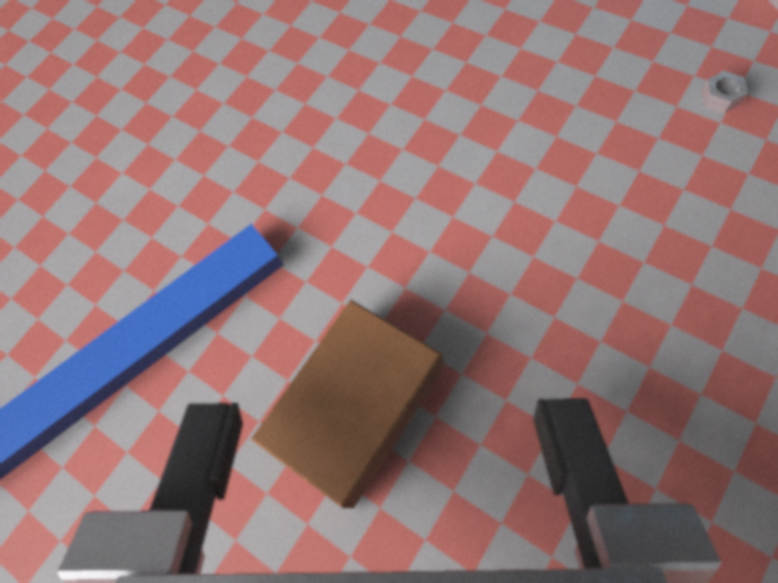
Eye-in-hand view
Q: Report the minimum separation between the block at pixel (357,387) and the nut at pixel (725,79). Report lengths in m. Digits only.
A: 0.14
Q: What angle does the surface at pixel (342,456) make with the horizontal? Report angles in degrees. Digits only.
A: 0
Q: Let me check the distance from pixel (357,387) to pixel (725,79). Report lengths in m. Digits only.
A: 0.18
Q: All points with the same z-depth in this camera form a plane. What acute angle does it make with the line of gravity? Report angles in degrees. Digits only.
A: 67
